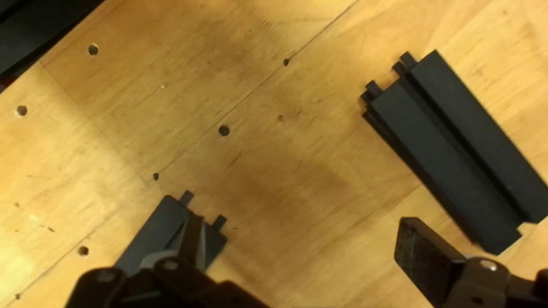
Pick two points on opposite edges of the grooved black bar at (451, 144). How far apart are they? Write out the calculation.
Physical span ≈ 14.8 cm
Edge pixels: (397, 80), (518, 225)
Span in pixels = √((518 - 397)² + (225 - 80)²) = 189 px
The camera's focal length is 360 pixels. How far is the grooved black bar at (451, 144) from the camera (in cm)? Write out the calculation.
Distance = focal length · physical span / span in pixels = 360 · 14.8 / 189 = 28.2 cm
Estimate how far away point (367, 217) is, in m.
0.305
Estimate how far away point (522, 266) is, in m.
0.302
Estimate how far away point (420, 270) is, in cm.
14.0
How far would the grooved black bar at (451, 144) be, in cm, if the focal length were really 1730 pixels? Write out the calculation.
Distance = focal length · physical span / span in pixels = 1730 · 14.8 / 189 = 135.5 cm
